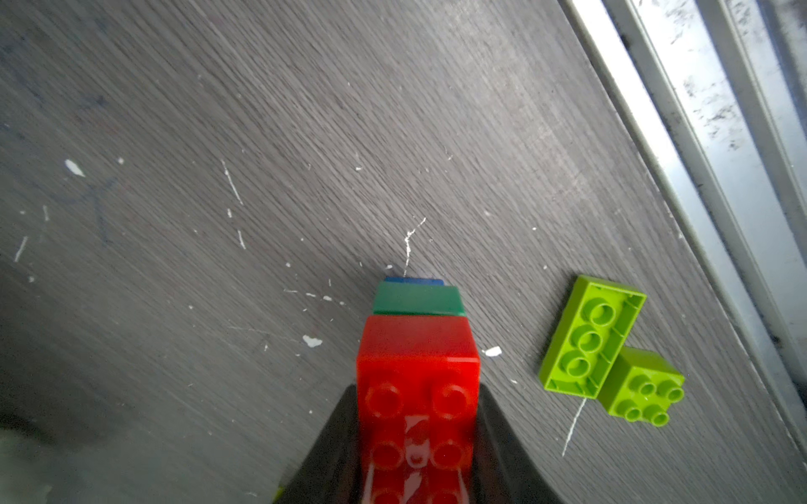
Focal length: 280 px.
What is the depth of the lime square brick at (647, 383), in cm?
15.0
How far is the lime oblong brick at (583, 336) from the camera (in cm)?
14.6
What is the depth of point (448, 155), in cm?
13.5
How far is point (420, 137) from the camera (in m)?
0.13
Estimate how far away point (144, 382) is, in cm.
17.1
